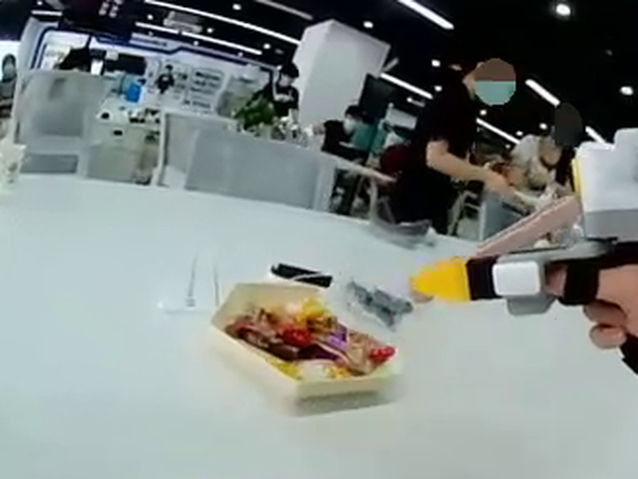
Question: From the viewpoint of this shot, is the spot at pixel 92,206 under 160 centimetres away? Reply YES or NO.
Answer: YES.

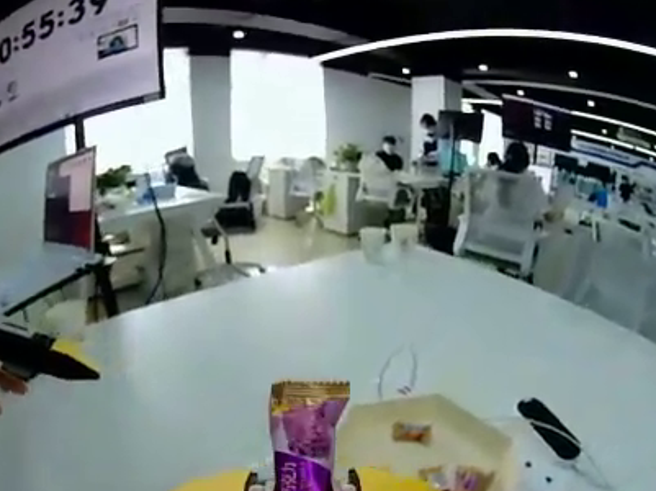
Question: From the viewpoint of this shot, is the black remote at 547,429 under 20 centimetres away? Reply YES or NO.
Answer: NO.

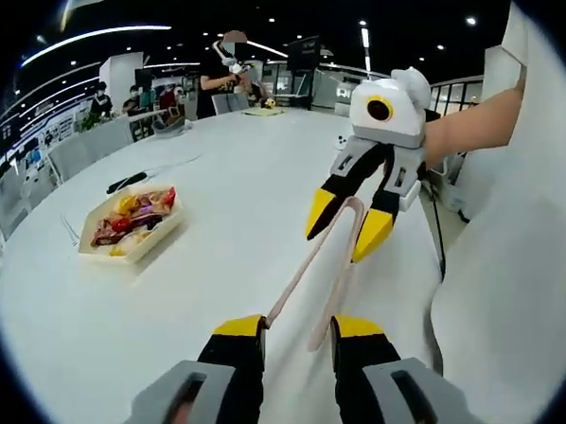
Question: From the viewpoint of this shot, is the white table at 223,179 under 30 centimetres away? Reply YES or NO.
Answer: NO.

